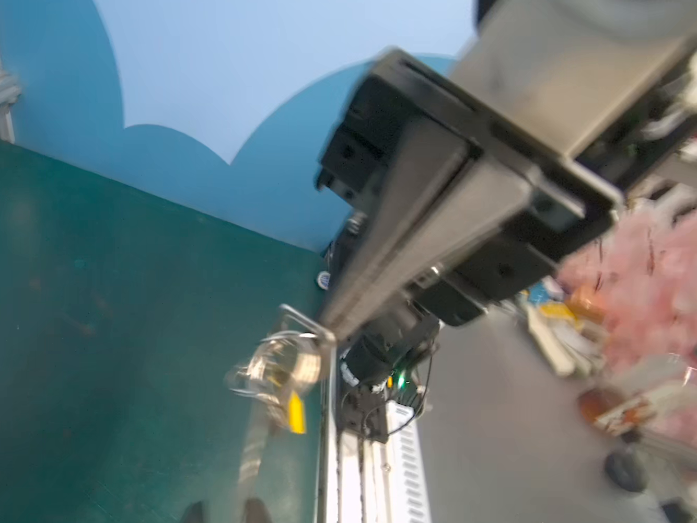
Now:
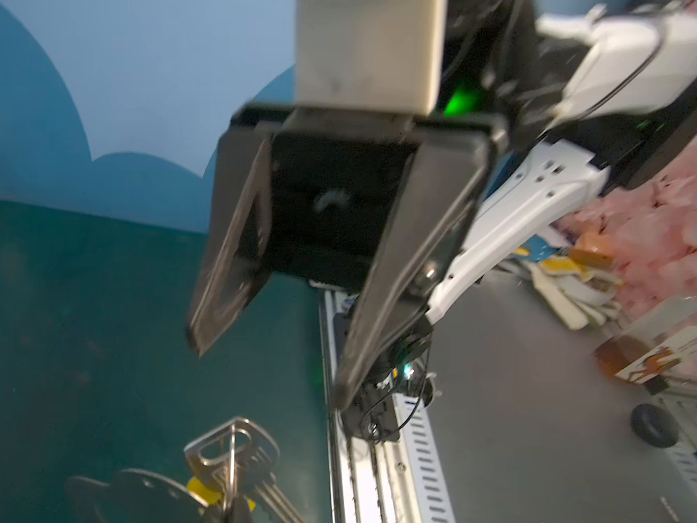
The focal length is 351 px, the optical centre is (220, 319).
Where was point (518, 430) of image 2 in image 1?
[499, 455]
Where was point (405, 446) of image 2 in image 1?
[392, 450]
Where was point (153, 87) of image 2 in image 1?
[197, 65]
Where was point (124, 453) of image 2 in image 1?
[120, 406]
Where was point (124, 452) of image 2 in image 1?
[120, 406]
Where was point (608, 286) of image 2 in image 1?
[597, 338]
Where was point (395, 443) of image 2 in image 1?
[383, 445]
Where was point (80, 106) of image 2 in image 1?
[122, 71]
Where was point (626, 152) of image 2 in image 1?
moved
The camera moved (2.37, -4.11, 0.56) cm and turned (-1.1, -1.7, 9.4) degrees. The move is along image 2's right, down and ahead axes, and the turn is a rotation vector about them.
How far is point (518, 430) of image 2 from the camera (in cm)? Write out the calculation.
In image 1: (499, 455)
Lens distortion: small, but non-square pixels can throw off triangulation
Depth by eye ≈ 48.7 cm
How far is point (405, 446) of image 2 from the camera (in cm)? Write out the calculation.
In image 1: (392, 450)
Lens distortion: small, but non-square pixels can throw off triangulation
Depth by eye ≈ 45.5 cm
